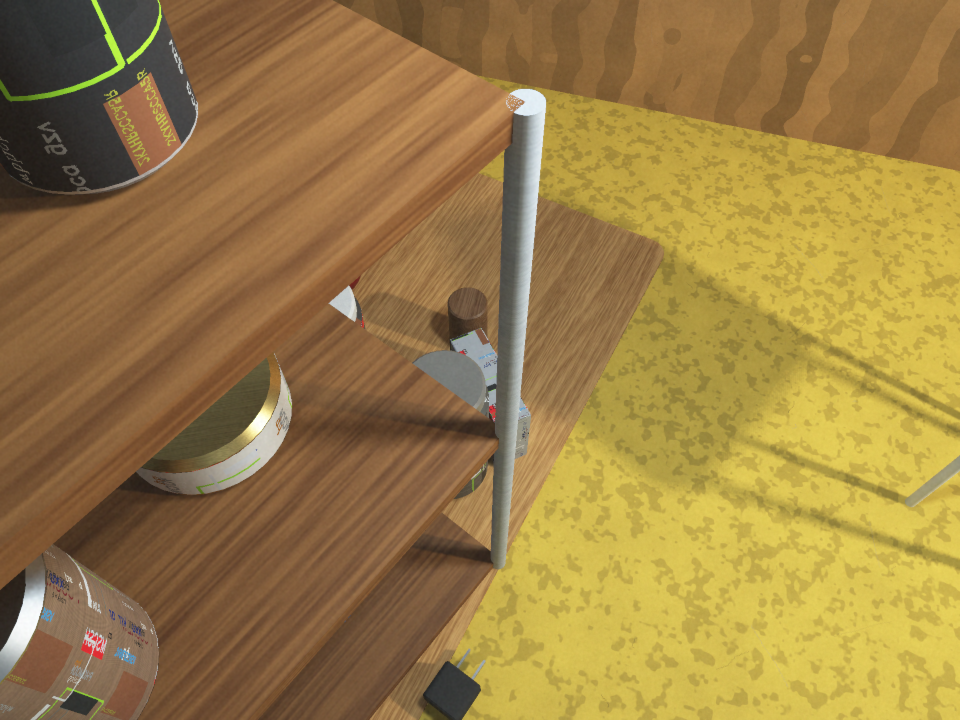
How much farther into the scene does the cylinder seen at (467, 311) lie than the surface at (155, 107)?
Approximately 44.0 cm.
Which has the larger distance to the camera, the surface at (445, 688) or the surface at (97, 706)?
The surface at (445, 688).
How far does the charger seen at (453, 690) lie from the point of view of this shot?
Approximately 50.7 cm.
